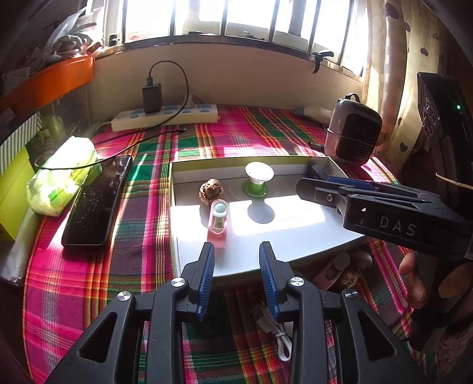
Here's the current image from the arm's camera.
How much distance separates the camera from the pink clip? about 17 centimeters
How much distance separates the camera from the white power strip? about 35 centimeters
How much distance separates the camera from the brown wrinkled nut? about 19 centimeters
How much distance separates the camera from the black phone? about 18 centimeters
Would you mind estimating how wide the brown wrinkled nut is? about 3 centimeters
